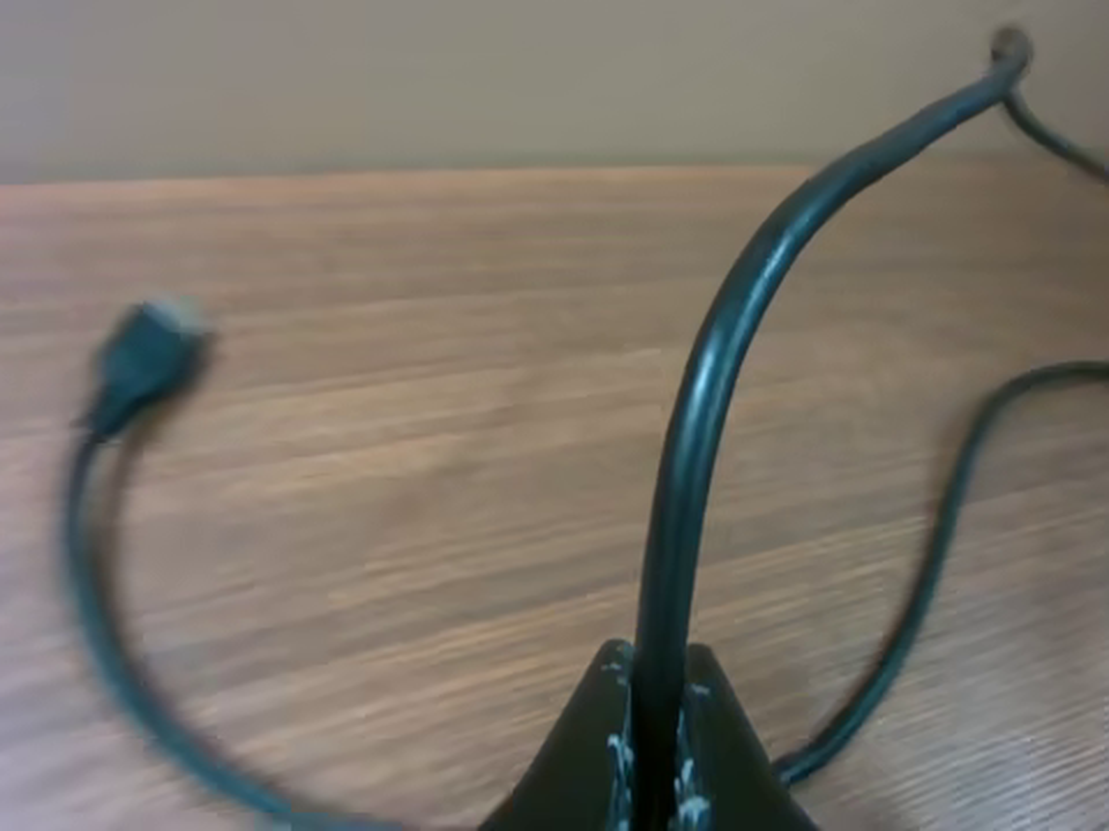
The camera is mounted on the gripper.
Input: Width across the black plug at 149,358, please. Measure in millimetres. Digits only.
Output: 24
